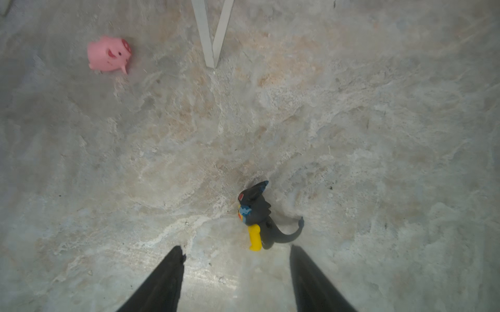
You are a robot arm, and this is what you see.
**Question:** From the fingertips, how far forward (along the gripper axis) is the black-and-yellow creature at (255, 215)? (in metres) Tell me briefly.
**Answer:** 0.071 m.

**Question:** Do we move right or left to line up with the black-and-yellow creature at (255, 215)? Tell me briefly.
**Answer:** right

